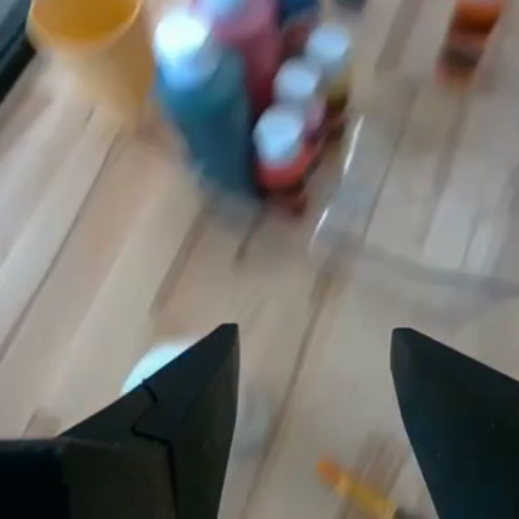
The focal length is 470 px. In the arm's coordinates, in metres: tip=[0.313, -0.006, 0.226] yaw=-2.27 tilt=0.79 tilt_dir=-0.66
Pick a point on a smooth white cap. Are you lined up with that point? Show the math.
Smooth white cap: pixel (329, 43)
Where the gripper would land if it went straight down: (301, 435)
Gap right in the picture ≈ 0.021 m
Gap up in the picture ≈ 0.220 m
Picture right, in the arm's axes = (cos(yaw), sin(yaw)) = (cos(-2.27), sin(-2.27)) = (-0.644, -0.765)
Picture up, in the arm's axes = (-sin(yaw), cos(yaw)) = (0.765, -0.644)
Move = gap right * picture right + gap up * picture up = 0.021 * (-0.644, -0.765) + 0.220 * (0.765, -0.644) = (0.155, -0.158) m
New position = tip + move = (0.313, -0.006) + (0.155, -0.158) = (0.468, -0.164) m
Length of the move = sqrt(0.155^2 + (-0.158)^2) = 0.221 m
Lined up (within 0.02 m)? 0.221 >= 0.02, so no
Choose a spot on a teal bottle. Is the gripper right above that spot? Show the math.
Teal bottle: pixel (201, 69)
Where the gripper would land if it went straight down: (301, 435)
Gap right in the picture ≈ -0.048 m
Gap up in the picture ≈ 0.154 m
Picture right, in the arm's axes = (cos(yaw), sin(yaw)) = (cos(-2.27), sin(-2.27)) = (-0.644, -0.765)
Picture up, in the arm's axes = (-sin(yaw), cos(yaw)) = (0.765, -0.644)
Move = gap right * picture right + gap up * picture up = -0.048 * (-0.644, -0.765) + 0.154 * (0.765, -0.644) = (0.149, -0.062) m
New position = tip + move = (0.313, -0.006) + (0.149, -0.062) = (0.462, -0.068) m
Length of the move = sqrt(0.149^2 + (-0.062)^2) = 0.161 m
Lined up (within 0.02 m)? 0.161 >= 0.02, so no
